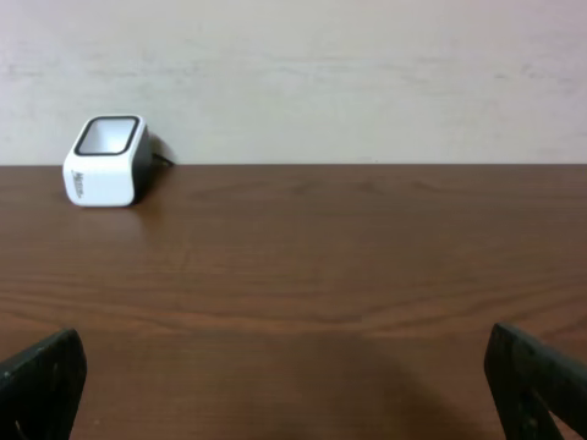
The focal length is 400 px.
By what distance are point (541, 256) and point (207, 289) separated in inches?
12.83

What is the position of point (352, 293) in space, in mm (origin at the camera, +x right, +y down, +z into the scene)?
(52, 65, 352)

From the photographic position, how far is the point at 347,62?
0.53m

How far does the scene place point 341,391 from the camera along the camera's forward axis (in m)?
0.27

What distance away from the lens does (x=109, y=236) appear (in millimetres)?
440

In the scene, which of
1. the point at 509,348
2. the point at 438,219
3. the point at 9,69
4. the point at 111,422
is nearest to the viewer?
the point at 509,348

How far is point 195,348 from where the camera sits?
302mm

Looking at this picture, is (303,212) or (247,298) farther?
(303,212)

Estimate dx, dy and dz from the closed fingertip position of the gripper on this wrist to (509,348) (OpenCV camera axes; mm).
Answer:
(49, -7, -9)

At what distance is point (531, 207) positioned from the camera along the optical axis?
478 millimetres

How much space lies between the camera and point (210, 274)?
38.0 cm

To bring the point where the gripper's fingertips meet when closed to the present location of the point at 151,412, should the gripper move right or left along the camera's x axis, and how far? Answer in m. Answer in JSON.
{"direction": "left", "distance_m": 0.090}

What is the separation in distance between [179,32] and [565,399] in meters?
0.56

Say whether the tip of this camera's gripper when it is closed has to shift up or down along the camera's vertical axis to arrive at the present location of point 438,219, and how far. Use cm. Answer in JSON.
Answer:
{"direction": "up", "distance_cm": 3.5}

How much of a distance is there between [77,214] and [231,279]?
245 mm

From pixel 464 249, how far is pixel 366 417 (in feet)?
0.72

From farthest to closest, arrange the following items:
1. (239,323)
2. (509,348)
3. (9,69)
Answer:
(9,69), (239,323), (509,348)

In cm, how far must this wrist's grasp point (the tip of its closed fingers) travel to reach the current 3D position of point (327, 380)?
19.9

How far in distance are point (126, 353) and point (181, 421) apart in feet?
0.26

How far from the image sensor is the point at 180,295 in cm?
35.4

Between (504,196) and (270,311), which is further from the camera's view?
(504,196)

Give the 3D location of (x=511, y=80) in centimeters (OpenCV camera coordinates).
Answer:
(29.8, -19.1, 54.8)

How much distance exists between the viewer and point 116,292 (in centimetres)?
35.8

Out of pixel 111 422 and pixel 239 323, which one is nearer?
pixel 111 422

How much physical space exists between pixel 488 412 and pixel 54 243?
0.43m

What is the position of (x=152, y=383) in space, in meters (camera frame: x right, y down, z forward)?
(-0.100, 0.115, 0.276)

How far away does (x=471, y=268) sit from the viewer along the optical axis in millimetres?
381
